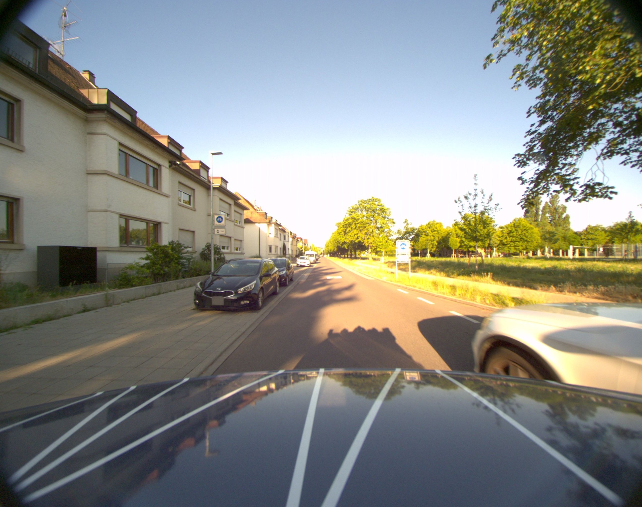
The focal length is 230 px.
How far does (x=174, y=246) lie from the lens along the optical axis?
13.1 meters

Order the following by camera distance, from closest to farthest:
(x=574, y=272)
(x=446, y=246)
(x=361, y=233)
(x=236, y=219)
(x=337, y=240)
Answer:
(x=574, y=272) → (x=236, y=219) → (x=361, y=233) → (x=337, y=240) → (x=446, y=246)

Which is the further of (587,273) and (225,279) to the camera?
(587,273)

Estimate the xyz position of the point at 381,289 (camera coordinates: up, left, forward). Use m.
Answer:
(-1.49, -2.67, 10.23)

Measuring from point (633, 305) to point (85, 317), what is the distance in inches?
547

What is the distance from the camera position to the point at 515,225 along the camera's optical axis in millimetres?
51860

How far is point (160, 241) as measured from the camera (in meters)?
11.8

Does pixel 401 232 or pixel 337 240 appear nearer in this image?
pixel 401 232

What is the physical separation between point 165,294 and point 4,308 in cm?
395

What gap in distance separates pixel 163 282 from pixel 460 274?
50.0ft

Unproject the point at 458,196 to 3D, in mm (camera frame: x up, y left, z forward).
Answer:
(3651, -8355, 13814)

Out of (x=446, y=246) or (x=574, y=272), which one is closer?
(x=574, y=272)

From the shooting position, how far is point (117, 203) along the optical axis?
9.33 metres

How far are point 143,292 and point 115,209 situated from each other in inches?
164

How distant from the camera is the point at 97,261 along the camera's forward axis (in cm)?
873

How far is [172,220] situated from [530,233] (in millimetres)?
64217

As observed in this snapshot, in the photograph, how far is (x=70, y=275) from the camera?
7.31 m

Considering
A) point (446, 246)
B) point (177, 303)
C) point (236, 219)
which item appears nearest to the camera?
point (177, 303)

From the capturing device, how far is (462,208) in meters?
13.7

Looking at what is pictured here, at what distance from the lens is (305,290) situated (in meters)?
11.0

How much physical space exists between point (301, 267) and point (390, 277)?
16.6 metres

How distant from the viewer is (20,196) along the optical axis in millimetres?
6827

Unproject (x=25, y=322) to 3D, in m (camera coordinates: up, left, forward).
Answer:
(-1.38, 6.19, 4.70)
